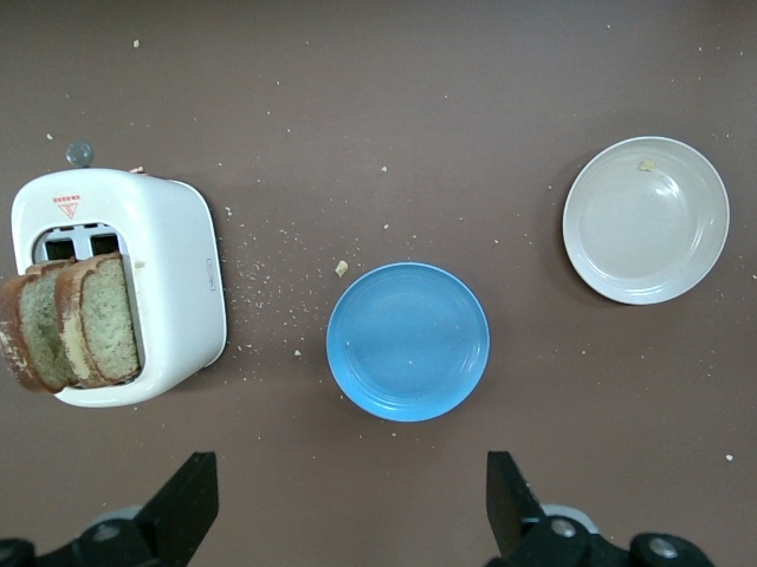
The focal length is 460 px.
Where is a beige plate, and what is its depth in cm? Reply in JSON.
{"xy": [646, 220], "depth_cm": 54.5}
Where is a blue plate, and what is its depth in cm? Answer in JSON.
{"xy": [408, 339], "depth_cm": 57.5}
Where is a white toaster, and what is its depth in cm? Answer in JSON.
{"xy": [178, 272], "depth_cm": 44.7}
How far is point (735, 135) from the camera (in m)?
0.548
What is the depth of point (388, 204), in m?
0.562
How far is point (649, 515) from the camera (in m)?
0.603
